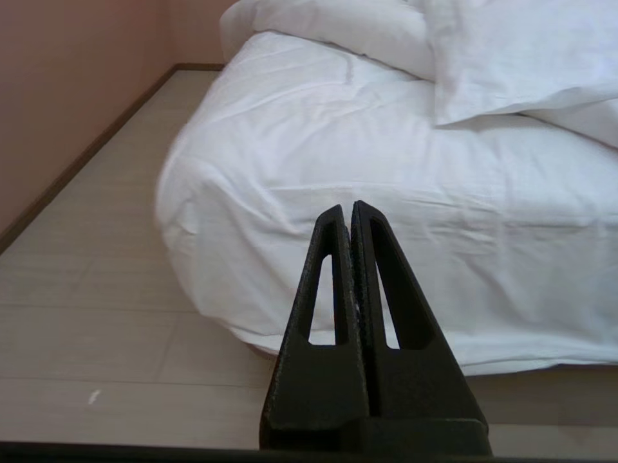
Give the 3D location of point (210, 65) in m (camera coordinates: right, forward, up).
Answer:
(-0.606, 2.595, 1.024)

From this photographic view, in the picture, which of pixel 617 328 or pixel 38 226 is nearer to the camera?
pixel 617 328

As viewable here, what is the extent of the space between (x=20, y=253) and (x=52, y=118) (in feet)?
1.626

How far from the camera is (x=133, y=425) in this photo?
78.9cm

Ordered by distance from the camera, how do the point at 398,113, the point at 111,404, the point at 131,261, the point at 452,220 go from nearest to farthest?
the point at 452,220 → the point at 398,113 → the point at 111,404 → the point at 131,261

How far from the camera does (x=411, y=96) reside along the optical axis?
60.1cm

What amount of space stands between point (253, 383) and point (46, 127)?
1.110 m

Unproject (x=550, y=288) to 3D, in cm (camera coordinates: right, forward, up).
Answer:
(29.4, 50.5, -6.9)

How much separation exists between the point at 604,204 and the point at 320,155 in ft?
1.039

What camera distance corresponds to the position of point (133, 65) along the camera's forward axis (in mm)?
1979

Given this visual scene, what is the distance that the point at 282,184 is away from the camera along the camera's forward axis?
18.83 inches

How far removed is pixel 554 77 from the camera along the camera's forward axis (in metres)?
0.480

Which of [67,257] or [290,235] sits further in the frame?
[67,257]

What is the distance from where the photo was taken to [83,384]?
2.811 ft

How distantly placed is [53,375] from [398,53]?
92.3 cm

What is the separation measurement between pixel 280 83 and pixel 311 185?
236mm

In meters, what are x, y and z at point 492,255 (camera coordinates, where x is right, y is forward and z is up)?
(0.214, 0.484, -0.028)

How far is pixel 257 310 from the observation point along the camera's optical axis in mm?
544

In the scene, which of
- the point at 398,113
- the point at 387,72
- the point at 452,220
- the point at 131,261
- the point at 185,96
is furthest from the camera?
the point at 185,96

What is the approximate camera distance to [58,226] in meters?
1.277

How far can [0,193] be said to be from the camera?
117.5cm

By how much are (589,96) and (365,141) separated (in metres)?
0.252

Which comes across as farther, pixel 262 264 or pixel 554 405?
pixel 554 405
